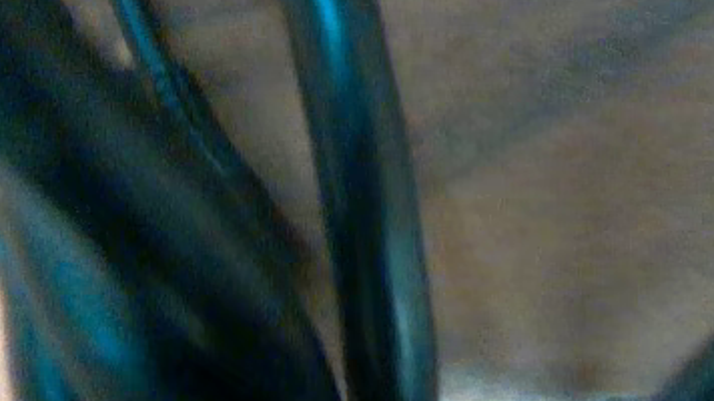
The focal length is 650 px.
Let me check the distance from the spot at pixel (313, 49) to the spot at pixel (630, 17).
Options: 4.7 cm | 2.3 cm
4.7 cm
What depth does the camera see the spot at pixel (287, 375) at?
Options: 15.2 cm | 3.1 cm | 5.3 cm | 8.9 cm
8.9 cm
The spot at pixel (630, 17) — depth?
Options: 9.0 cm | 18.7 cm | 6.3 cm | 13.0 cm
9.0 cm
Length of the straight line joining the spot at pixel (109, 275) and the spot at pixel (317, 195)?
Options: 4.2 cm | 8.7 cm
4.2 cm
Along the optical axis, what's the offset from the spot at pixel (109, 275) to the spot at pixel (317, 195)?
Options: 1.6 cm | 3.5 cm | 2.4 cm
3.5 cm
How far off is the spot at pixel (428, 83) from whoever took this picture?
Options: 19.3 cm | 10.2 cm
10.2 cm
